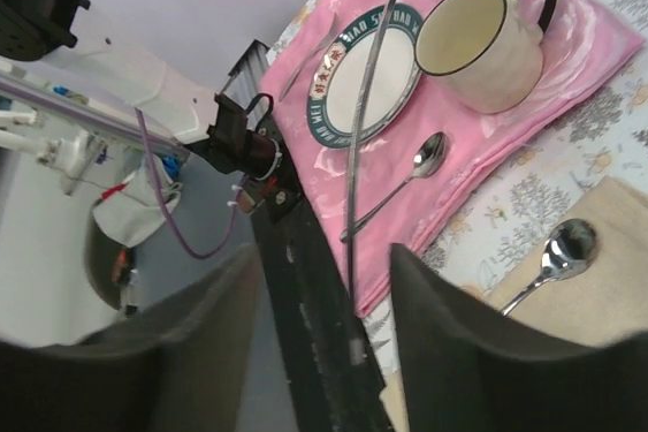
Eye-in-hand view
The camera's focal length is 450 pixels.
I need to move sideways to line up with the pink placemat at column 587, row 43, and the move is 210 mm to the right.
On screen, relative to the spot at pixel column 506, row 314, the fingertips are higher.
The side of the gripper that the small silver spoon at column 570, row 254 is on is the right.
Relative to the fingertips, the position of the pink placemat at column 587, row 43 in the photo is higher.
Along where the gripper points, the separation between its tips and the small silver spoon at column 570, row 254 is 92 mm.
